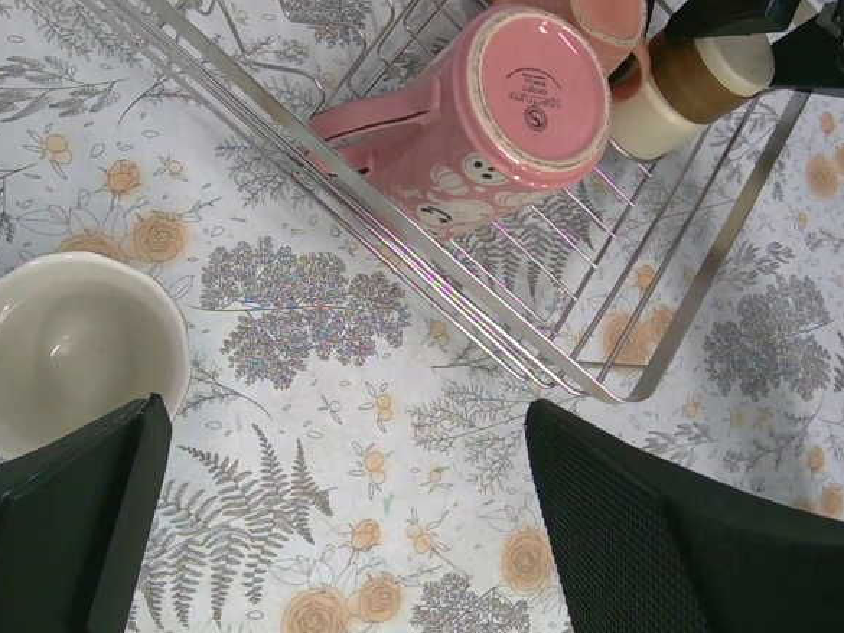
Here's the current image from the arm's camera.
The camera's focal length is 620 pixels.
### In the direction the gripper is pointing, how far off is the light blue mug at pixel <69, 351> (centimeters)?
10.3 cm

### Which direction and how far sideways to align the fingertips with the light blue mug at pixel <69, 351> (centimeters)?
Left by 13.6 cm

